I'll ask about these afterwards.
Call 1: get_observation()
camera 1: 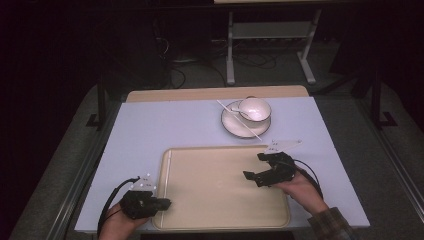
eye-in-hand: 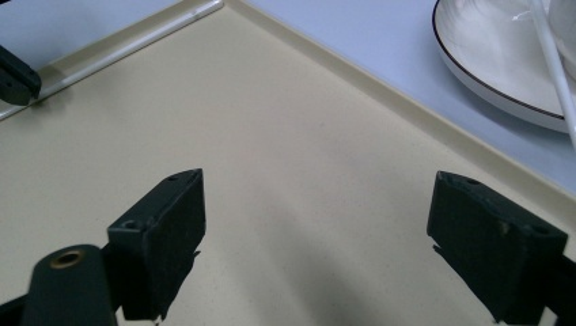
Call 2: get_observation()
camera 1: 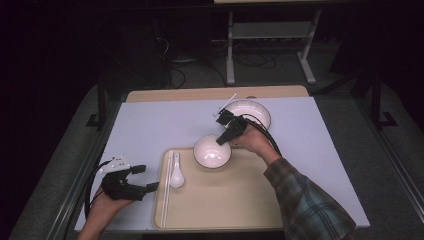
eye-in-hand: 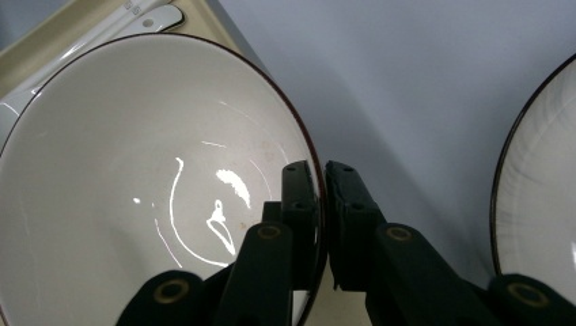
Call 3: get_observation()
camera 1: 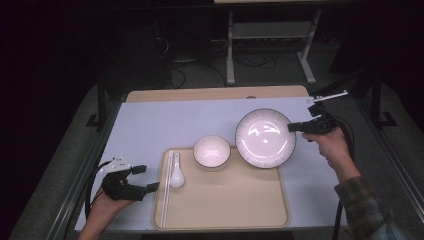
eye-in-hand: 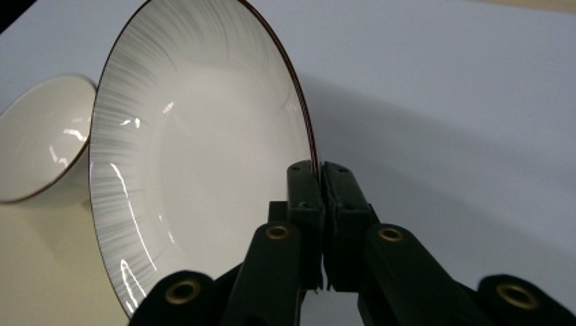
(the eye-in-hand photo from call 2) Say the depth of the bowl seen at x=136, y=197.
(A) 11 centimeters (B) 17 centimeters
(B)
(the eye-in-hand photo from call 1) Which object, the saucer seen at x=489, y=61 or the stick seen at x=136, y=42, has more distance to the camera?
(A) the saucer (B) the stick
(B)
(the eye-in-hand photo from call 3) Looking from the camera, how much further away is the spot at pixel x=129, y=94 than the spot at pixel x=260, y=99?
4 centimeters
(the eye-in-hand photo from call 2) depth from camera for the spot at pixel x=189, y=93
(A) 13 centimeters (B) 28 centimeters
(A)
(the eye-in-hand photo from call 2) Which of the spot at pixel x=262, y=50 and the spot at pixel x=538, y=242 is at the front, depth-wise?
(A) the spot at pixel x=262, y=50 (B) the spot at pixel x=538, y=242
(B)
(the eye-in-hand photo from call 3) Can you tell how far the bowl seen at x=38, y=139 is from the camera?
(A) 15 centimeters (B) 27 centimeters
(B)
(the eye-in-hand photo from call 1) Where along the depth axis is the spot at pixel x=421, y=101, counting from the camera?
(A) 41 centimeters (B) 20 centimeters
(B)
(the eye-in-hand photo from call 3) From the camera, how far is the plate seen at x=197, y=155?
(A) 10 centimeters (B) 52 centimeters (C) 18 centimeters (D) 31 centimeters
(C)
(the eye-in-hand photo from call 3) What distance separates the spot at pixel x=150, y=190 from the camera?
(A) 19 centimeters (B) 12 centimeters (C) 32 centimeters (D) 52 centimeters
(A)
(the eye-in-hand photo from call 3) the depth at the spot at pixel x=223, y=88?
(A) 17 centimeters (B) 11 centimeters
(A)
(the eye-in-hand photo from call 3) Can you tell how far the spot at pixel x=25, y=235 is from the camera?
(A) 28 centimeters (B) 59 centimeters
(A)
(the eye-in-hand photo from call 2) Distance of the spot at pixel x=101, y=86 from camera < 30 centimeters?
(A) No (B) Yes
(B)
